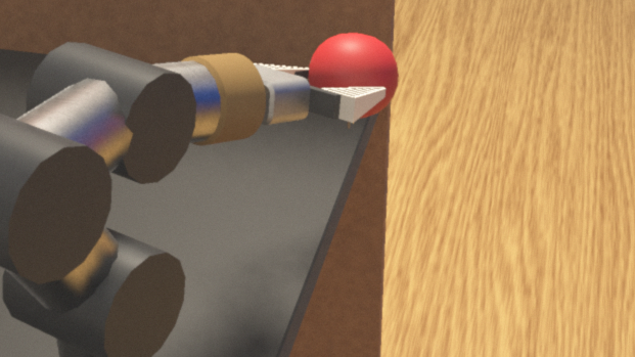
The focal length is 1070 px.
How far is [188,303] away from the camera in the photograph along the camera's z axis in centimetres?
86.4

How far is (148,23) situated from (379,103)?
40.3 centimetres

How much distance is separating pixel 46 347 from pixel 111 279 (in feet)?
0.739

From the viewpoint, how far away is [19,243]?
1.762 ft

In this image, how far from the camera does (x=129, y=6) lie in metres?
1.170

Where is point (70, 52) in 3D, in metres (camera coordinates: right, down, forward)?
(-0.162, -0.083, 0.706)

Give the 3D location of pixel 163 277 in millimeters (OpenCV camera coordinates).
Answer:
(-95, 61, 657)

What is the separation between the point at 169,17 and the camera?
1.166 metres

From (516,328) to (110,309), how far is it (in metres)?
1.252

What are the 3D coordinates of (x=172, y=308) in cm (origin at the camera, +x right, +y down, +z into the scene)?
(-9.2, 8.2, 67.7)

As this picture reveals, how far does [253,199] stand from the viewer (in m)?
0.985

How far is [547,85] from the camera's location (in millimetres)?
2477

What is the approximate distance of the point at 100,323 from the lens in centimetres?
62.2

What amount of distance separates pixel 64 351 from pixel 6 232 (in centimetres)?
16.5

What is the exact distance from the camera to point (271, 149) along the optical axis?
1057mm

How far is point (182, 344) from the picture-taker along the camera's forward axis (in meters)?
0.823
